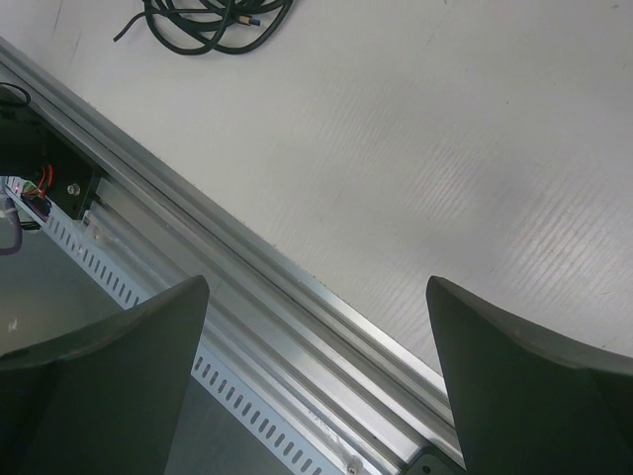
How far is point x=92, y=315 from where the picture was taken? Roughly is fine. About 45 cm.
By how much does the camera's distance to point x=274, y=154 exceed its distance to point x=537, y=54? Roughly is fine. About 8 cm.
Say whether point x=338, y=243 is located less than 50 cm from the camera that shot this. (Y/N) Y.
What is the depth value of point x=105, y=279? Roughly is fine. About 43 cm.
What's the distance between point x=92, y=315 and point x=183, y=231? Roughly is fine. About 18 cm.
